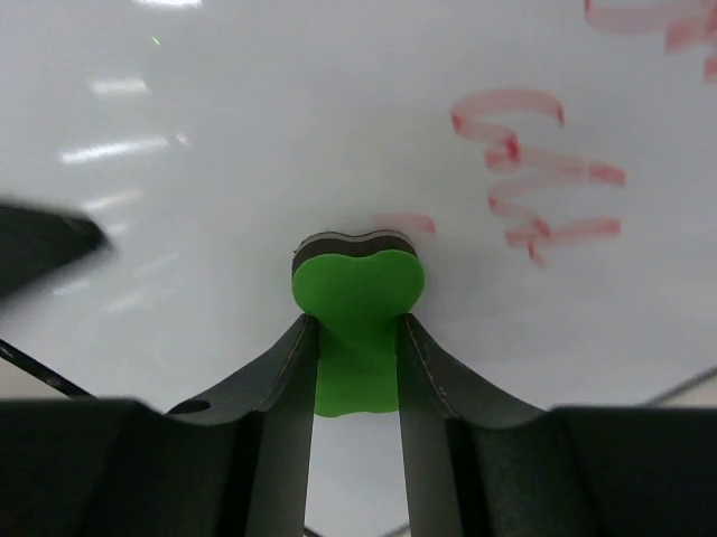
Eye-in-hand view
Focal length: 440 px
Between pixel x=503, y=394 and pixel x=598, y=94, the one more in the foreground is pixel x=503, y=394.
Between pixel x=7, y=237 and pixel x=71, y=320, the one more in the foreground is pixel x=7, y=237.
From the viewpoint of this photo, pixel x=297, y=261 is 0.137 metres away.
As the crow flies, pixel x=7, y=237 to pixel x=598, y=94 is 0.175 metres.
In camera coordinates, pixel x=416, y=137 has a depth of 0.131 metres.
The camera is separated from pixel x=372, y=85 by 0.123 metres.
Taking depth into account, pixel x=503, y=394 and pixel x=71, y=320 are 0.140 metres apart.
